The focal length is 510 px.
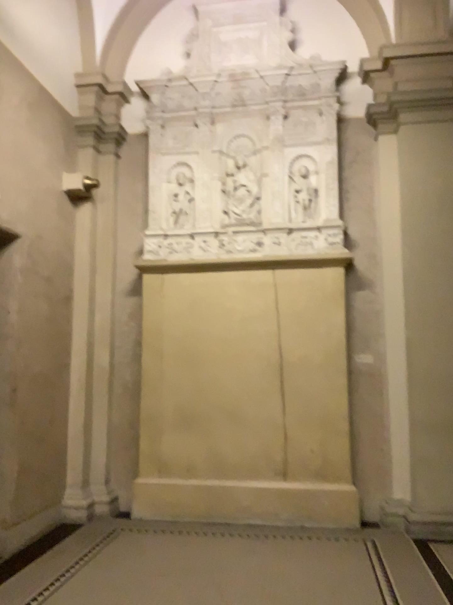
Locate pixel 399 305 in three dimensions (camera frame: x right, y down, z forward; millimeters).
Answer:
(1672, 40, 4965)

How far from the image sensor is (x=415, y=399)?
482cm

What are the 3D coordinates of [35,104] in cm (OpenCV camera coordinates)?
(-181, -185, 479)

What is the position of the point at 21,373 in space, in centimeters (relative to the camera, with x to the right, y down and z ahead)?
(-181, 63, 445)

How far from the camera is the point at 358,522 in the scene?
16.3 ft

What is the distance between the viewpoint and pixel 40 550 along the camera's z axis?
4.26 metres

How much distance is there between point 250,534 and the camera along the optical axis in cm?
463

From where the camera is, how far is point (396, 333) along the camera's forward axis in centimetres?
498

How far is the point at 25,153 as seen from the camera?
4.60 meters

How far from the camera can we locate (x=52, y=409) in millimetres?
4969

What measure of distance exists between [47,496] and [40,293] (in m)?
1.91

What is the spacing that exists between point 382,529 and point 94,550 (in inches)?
102

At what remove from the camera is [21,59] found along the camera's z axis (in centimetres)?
451

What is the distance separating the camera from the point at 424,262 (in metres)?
4.84
